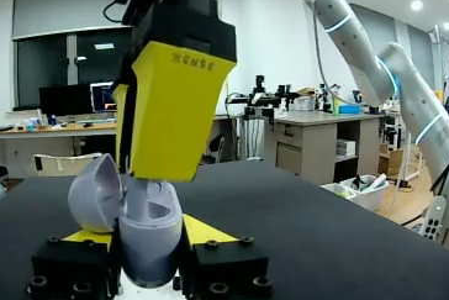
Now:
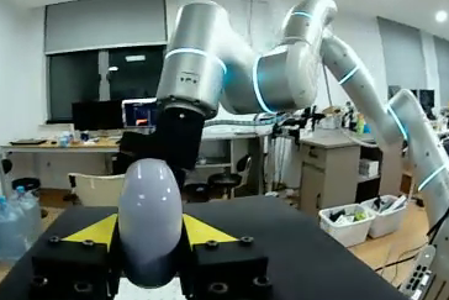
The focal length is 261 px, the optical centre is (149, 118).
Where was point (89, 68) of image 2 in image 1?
[57, 53]
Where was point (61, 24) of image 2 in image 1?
[29, 8]
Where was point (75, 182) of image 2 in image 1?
[41, 164]
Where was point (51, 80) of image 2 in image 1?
[18, 66]
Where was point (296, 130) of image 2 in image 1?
[270, 109]
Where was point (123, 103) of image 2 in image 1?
[92, 86]
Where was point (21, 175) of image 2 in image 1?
out of view
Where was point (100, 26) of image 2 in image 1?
[69, 9]
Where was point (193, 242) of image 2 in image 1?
on the gripper
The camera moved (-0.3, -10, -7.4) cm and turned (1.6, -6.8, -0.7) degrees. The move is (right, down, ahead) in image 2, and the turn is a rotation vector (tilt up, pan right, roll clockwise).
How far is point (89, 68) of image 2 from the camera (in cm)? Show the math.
Same point in image 1: (57, 53)
Lens distortion: too large to triangulate
Depth ≈ 313.5 cm
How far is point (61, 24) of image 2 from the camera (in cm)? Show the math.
Same point in image 1: (29, 8)
Lens distortion: too large to triangulate
Depth ≈ 305.8 cm
